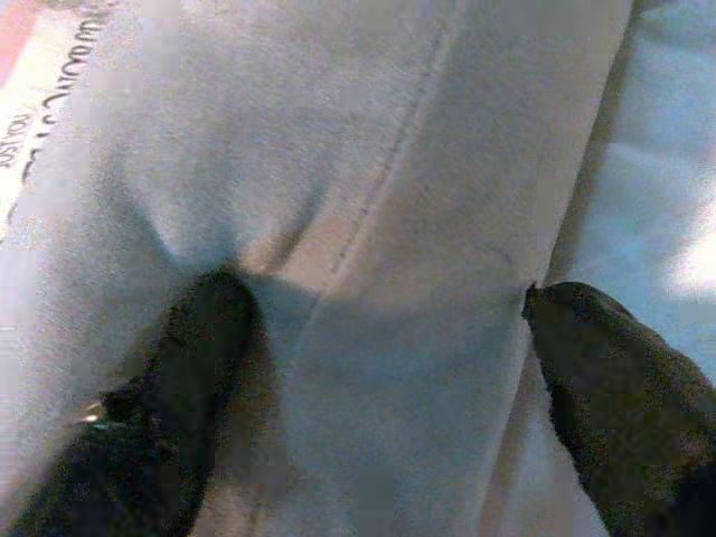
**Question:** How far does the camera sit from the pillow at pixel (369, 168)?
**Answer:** About 3.3 inches

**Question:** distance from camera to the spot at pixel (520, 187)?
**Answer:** About 4.0 inches

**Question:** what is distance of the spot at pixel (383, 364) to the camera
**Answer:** About 3.7 inches

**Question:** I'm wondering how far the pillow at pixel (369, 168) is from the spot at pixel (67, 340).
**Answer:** About 2.6 inches

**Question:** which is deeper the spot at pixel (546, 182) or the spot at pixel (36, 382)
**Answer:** The spot at pixel (546, 182)

